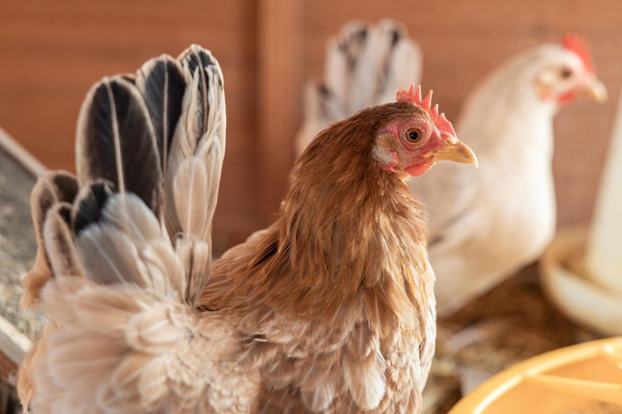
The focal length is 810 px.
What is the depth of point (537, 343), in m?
0.552
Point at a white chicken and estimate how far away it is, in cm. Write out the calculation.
Location: (506, 171)
Edge pixels: (441, 316), (568, 35)
Span in the image = sqrt((568 - 441)**2 + (316 - 35)**2) = 308 px
Actual span ~ 19.0 cm
Distance from the camera = focal length * actual span / span in the image = 810 * 19.0 / 308 = 50.0 cm
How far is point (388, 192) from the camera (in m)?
0.272
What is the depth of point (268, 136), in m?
0.618
